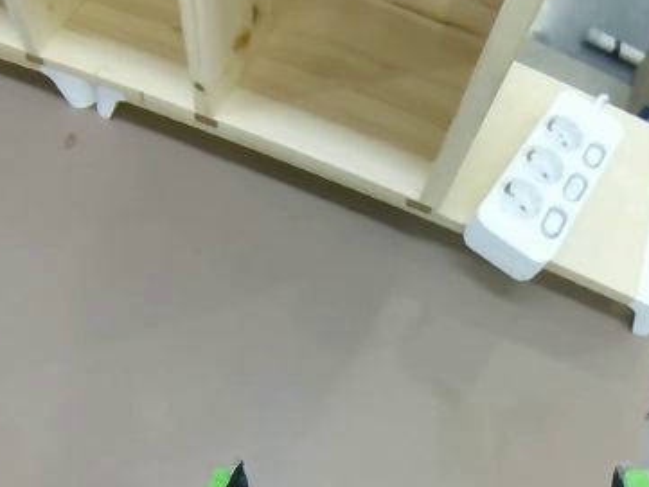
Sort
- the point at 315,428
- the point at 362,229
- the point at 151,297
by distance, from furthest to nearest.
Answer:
the point at 362,229
the point at 151,297
the point at 315,428

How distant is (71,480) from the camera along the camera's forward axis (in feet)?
1.532

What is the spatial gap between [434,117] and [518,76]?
12.0 centimetres

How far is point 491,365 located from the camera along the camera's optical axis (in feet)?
1.743

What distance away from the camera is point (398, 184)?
1.693 feet

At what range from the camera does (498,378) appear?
0.527 m

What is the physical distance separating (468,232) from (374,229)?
0.328 ft

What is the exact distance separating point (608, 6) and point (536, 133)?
1855 mm

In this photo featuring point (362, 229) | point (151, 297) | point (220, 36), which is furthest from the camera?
point (362, 229)

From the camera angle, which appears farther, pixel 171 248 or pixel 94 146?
pixel 94 146

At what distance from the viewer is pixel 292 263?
0.558 meters

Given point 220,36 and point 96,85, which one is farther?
point 96,85

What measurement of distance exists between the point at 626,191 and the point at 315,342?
314mm

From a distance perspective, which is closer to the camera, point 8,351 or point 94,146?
point 8,351

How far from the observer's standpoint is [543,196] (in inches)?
19.46

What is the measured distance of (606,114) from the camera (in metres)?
0.540

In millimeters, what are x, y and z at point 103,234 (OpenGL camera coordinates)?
(-196, 10, -557)

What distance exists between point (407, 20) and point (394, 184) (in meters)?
0.176

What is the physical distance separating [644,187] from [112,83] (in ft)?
1.607

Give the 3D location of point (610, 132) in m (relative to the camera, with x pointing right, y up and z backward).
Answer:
(0.248, 0.102, -0.531)

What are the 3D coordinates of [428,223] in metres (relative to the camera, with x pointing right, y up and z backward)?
(0.093, 0.018, -0.583)

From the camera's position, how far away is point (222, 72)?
503mm

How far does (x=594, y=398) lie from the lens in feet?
1.719
